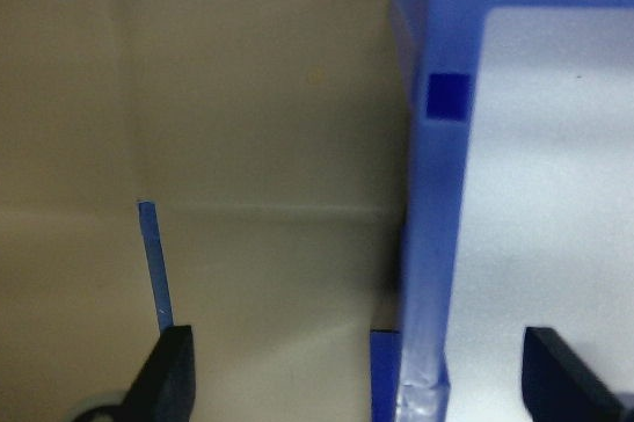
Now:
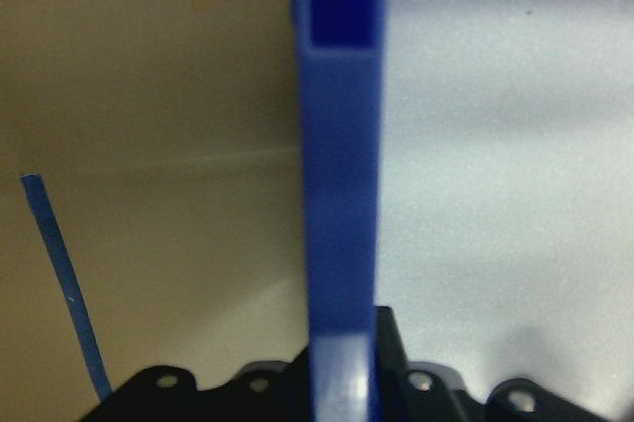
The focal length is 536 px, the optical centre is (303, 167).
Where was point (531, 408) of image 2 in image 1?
on the gripper
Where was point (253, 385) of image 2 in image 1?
on the gripper
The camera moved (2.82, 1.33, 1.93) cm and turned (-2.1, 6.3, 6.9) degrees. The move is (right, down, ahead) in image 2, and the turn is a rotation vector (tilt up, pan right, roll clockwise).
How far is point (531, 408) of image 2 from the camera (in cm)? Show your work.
Same point in image 1: it moves with the camera, so can't triangulate
Depth: about 10.2 cm
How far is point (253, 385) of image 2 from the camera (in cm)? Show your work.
Same point in image 1: it moves with the camera, so can't triangulate
Depth: about 11.3 cm
